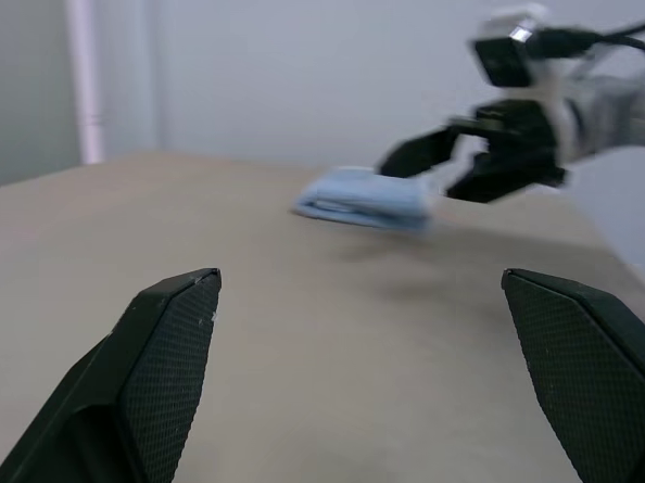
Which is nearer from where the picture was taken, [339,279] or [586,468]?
[586,468]

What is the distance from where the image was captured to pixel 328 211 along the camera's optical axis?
472mm

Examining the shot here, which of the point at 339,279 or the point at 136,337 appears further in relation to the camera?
the point at 339,279

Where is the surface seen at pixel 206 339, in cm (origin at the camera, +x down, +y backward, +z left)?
(2.2, -9.3, 2.5)

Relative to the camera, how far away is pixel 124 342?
6.5 centimetres

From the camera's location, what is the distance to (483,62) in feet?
0.986

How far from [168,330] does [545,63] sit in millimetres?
302

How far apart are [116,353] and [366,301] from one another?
25.2 cm

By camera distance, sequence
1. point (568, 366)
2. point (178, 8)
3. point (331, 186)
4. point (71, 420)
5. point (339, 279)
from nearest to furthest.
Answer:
point (71, 420)
point (568, 366)
point (339, 279)
point (331, 186)
point (178, 8)

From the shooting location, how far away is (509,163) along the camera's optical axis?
295mm

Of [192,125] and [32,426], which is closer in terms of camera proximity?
[32,426]

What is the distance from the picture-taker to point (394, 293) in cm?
32.1

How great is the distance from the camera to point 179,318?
77 millimetres

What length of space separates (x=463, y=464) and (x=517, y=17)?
0.875ft

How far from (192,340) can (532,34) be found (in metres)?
0.286

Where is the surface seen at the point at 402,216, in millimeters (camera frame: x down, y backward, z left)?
(-26, -446, -83)

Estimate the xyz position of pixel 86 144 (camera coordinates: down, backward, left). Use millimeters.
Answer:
(-191, -832, 464)

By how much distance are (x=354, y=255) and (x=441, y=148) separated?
0.387ft

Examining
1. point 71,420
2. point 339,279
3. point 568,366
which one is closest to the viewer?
point 71,420

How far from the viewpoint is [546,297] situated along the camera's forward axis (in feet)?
0.280

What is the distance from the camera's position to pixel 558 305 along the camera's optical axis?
8.1 centimetres

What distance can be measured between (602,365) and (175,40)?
0.875m

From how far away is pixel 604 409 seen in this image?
0.067 metres
